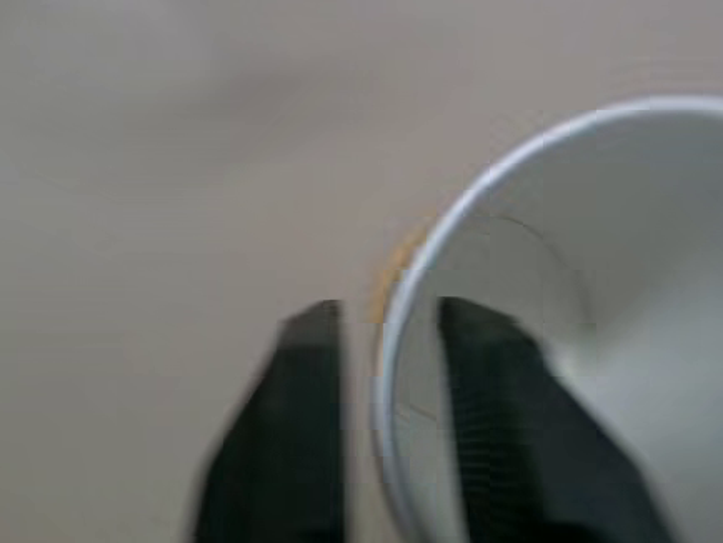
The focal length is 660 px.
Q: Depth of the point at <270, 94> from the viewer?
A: approximately 6.6 inches
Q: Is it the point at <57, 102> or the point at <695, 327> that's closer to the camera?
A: the point at <695, 327>
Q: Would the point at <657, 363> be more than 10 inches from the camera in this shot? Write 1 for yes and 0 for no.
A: 0
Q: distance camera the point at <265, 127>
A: approximately 6.5 inches
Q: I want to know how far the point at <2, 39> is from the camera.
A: approximately 5.9 inches
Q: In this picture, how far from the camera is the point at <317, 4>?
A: approximately 6.7 inches
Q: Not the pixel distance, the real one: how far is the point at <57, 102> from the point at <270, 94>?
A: approximately 2.1 inches
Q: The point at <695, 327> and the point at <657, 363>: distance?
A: approximately 0.6 inches
